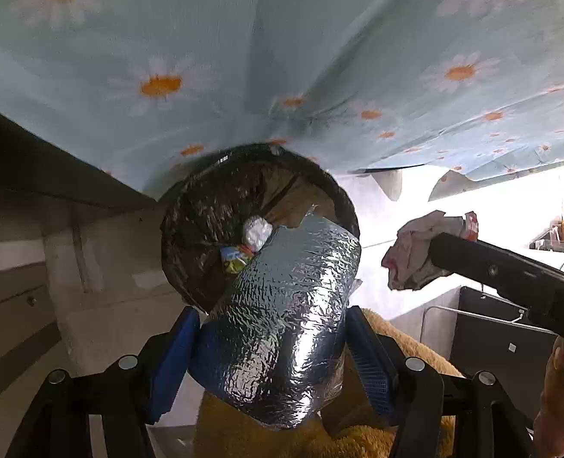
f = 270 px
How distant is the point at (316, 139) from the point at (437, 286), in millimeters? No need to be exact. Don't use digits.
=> One thousand one hundred four millimetres.
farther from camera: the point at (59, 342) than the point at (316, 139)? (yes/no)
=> Yes.
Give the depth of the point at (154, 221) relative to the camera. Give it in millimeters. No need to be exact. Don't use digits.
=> Seven hundred forty millimetres.
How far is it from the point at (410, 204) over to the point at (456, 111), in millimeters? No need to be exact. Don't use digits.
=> Eight hundred ninety-seven millimetres.
